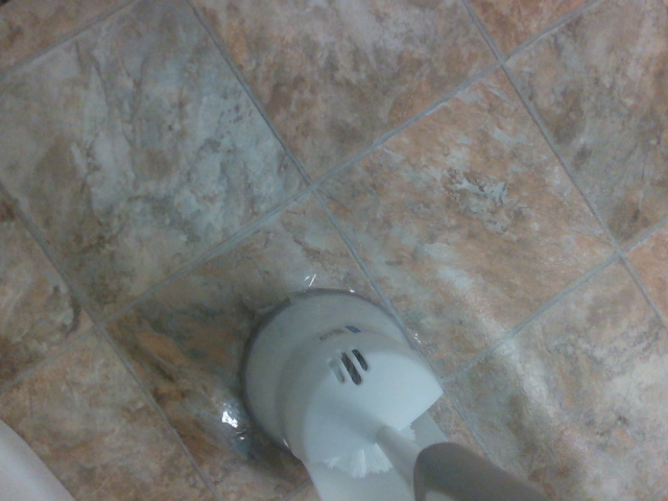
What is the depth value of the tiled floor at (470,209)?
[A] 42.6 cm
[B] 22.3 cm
[A] 42.6 cm

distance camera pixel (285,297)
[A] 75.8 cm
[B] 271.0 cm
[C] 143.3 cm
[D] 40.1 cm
[D] 40.1 cm

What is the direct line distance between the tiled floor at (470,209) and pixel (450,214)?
1.4 cm

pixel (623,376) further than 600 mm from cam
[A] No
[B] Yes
[A] No

